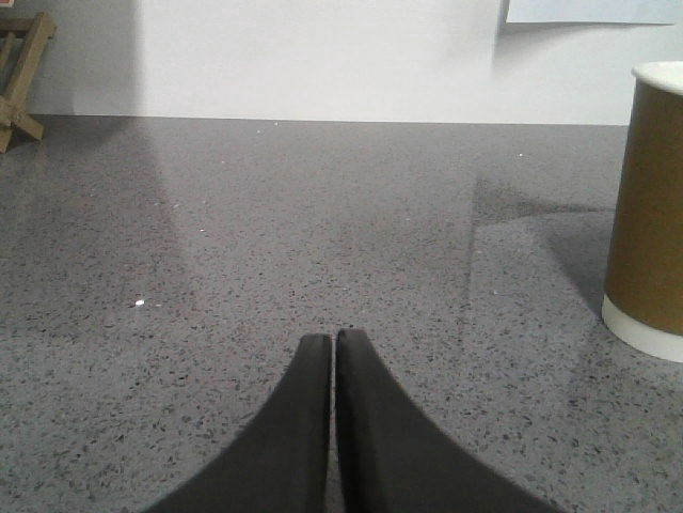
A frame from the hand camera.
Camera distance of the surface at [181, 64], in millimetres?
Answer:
~628 mm
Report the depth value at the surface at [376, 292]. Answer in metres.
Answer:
~0.302 m
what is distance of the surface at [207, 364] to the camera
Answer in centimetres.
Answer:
~24.6 cm
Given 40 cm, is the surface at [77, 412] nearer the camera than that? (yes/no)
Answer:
Yes
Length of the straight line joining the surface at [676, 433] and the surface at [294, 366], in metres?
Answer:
~0.195 m
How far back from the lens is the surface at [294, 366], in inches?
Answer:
~3.9 in
